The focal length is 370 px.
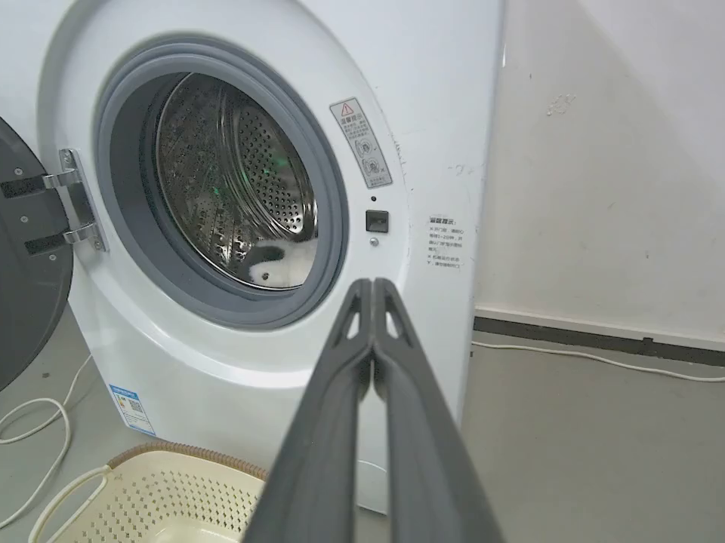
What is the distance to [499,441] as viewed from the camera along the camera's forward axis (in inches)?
26.90

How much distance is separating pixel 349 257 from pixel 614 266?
682 mm

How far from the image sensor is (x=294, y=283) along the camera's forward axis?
59.1 centimetres

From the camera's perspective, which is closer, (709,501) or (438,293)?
(438,293)

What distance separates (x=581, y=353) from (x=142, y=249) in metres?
0.919

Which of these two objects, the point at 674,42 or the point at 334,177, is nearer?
the point at 334,177

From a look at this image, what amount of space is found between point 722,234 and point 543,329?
1.298ft

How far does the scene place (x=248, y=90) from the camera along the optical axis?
34.1 cm

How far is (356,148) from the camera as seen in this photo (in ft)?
1.099

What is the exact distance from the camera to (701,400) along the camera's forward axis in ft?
2.380

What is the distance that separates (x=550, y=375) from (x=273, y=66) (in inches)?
32.02

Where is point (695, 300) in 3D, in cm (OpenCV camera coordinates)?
(70.2, 6.1, 75.4)

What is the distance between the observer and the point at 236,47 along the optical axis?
335 mm

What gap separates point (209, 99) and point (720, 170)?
87.5cm

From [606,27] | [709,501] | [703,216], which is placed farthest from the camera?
[703,216]

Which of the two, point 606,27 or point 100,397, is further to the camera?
point 100,397

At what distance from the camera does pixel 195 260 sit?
0.568 m

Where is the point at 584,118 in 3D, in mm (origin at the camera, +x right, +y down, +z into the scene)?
(425, -295, 695)

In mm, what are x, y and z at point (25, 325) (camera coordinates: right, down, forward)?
(-439, 70, 468)

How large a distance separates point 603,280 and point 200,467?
2.799ft

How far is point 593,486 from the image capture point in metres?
0.596

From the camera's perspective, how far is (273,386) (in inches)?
19.50

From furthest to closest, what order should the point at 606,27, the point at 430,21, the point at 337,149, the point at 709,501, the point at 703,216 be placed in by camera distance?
the point at 703,216 > the point at 606,27 > the point at 709,501 > the point at 337,149 > the point at 430,21
